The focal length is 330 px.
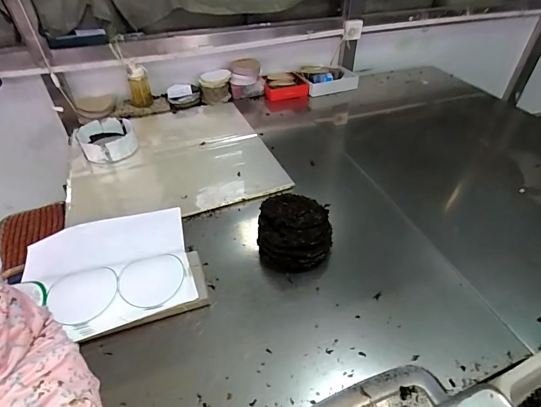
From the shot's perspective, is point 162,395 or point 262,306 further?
point 262,306

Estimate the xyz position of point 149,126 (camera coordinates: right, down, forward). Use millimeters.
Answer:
(-562, -355, 1552)

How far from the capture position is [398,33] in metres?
2.02

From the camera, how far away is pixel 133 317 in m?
0.76

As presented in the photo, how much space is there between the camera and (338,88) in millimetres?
1770

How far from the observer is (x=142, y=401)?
662 millimetres

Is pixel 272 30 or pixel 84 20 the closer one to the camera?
pixel 84 20

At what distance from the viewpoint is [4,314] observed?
0.26 m

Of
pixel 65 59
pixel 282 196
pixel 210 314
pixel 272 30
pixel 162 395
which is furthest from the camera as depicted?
pixel 272 30

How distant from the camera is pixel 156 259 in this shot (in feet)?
2.84

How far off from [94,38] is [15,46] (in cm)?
27.6

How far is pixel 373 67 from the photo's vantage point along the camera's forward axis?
2121 millimetres

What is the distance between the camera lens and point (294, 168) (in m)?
1.54

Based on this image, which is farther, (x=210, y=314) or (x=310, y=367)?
(x=210, y=314)

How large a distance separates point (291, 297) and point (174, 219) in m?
0.42

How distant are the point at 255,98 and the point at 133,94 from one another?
1.820 ft

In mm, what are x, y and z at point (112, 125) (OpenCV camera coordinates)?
(-606, -299, 1283)

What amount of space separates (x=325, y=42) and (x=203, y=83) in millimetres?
751

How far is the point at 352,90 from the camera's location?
6.062 feet

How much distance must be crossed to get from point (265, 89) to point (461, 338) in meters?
1.26

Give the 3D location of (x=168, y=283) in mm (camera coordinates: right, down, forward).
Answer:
(-248, 194, 811)

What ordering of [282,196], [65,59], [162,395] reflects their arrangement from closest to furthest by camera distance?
[162,395] < [282,196] < [65,59]

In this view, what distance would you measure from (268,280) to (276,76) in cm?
117.7
